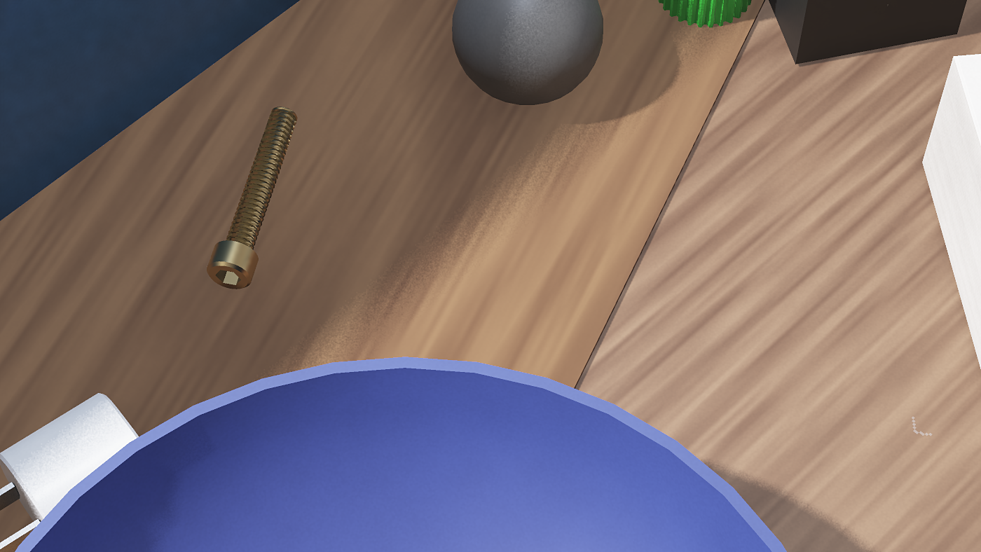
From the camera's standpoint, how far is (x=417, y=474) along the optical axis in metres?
0.471

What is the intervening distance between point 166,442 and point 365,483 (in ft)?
0.166

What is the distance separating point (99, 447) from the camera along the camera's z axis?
47.6cm

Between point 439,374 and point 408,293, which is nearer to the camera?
point 439,374

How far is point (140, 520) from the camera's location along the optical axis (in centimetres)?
45.3

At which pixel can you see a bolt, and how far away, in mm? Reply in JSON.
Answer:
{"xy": [253, 205], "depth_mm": 536}

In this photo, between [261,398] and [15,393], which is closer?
[261,398]

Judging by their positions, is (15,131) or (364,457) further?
(15,131)

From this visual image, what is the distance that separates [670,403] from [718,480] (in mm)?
73

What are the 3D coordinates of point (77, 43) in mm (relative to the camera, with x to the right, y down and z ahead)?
(-110, -62, 524)

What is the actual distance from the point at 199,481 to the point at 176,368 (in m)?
0.065

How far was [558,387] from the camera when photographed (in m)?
0.455

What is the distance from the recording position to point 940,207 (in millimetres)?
543

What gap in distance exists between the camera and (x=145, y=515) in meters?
0.454

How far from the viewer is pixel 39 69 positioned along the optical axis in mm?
519

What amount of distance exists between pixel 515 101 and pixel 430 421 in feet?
0.399

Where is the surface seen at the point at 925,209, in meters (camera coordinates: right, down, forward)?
(0.121, -0.019, 0.548)

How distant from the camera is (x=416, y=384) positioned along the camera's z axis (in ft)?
1.512
